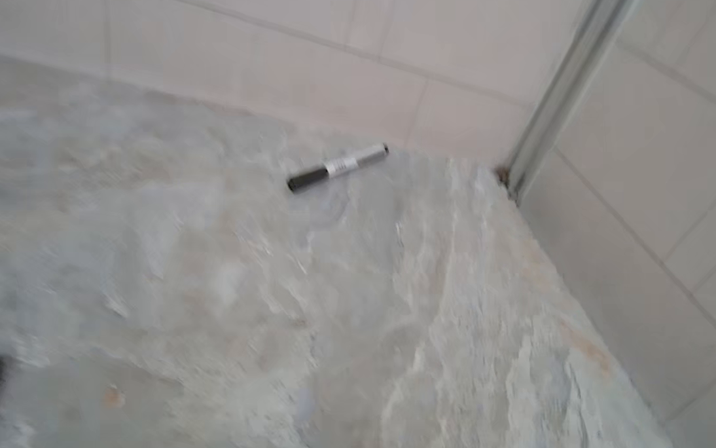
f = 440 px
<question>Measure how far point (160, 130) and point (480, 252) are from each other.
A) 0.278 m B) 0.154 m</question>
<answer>A</answer>
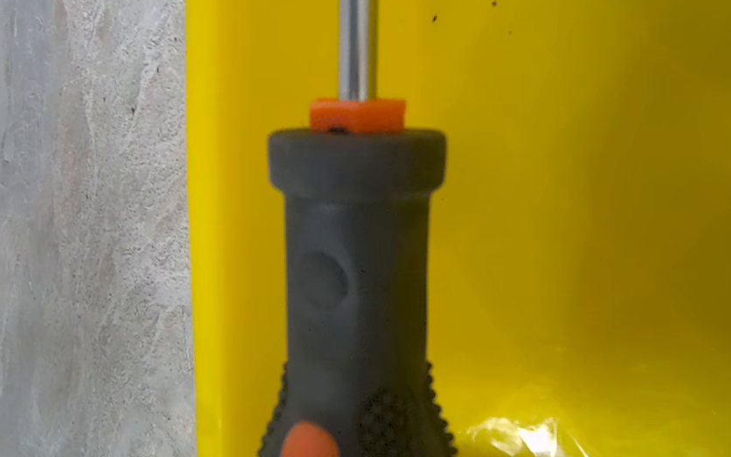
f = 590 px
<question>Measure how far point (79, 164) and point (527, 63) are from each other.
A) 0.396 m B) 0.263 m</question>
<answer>B</answer>
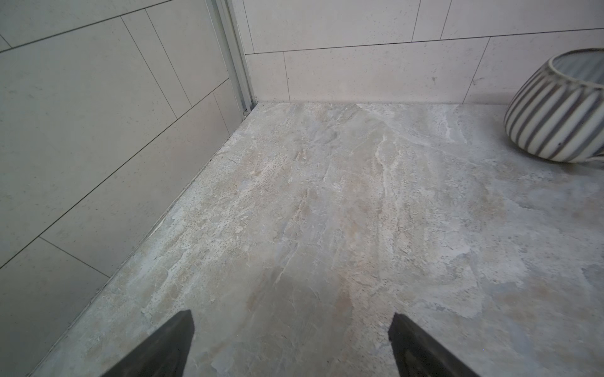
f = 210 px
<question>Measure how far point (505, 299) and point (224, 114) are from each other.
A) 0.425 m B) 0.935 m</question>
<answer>A</answer>
